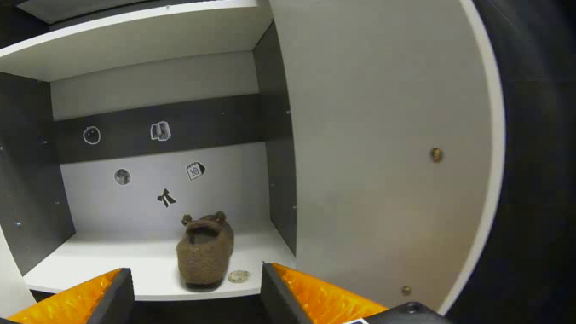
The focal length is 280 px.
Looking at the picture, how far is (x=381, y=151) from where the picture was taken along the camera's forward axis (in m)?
0.185

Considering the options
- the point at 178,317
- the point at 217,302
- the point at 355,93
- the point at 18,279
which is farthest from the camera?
the point at 217,302

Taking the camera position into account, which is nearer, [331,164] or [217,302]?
[331,164]

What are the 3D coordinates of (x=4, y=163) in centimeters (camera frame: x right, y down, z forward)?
(-45.7, 1.1, 27.0)

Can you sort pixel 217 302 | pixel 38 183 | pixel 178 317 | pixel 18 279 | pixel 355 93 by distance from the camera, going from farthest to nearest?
pixel 217 302 > pixel 178 317 > pixel 38 183 > pixel 18 279 > pixel 355 93

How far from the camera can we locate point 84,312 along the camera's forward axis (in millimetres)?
72

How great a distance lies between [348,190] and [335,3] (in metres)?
0.173

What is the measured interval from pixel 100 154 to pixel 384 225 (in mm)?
597

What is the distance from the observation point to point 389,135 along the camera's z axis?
0.174 m

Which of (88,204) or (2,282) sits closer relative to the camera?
(2,282)

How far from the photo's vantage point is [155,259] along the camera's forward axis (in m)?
0.444

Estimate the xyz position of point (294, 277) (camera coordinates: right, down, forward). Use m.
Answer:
(0.008, 0.065, 0.128)

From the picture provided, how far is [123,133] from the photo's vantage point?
528 mm

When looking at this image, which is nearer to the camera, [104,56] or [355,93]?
[355,93]

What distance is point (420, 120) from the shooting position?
0.141 meters

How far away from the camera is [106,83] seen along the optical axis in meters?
0.497

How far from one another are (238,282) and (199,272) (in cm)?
7.4

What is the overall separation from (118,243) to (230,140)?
1.214 feet

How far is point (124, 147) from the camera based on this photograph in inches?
21.02

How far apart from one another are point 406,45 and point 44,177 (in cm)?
64.5

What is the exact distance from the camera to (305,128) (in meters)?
0.309

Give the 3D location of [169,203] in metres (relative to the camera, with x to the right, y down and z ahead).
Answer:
(-0.270, 0.113, 0.585)

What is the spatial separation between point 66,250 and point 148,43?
1.734 ft
